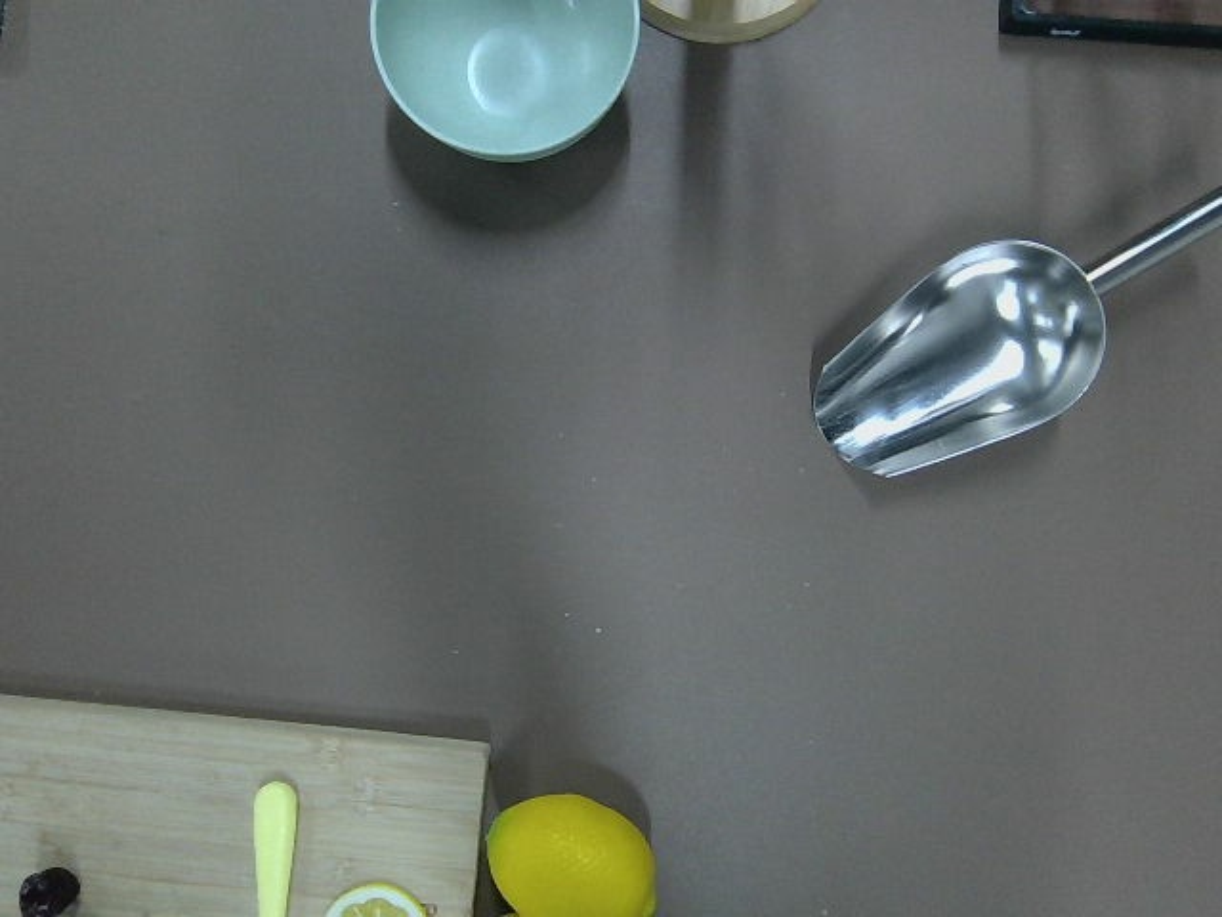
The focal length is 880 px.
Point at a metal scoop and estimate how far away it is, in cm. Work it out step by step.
Pixel: (990, 344)
Opposite edges: (987, 242), (1068, 405)
Size in the image = √((1068 − 987)² + (405 − 242)²) = 182 px
Physical size ≈ 9.4 cm
Distance from the camera = focal length × physical size / size in the image = 880 × 9.4 / 182 = 45.5 cm
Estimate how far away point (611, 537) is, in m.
0.488
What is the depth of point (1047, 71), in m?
0.495
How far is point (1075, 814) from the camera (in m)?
0.484
